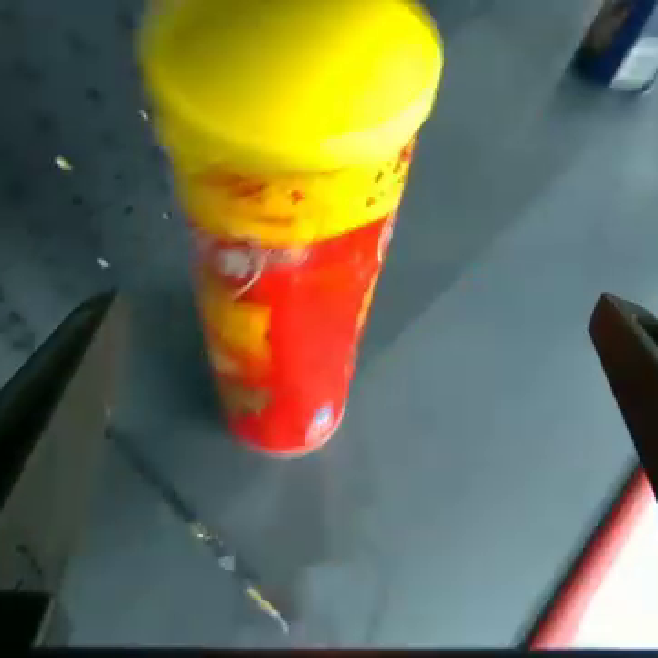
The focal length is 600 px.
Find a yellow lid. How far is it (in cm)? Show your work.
Location: (293, 81)
Endpoints: (147, 84), (435, 84)
Apparent size = 435 − 147 = 288 px
True size ≈ 6.5 cm
Distance from the camera = focal length × true size ÷ apparent size = 600 × 6.5 ÷ 288 = 13.5 cm
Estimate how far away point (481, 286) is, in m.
0.36
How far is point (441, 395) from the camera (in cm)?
31.8
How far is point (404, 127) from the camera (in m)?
0.14
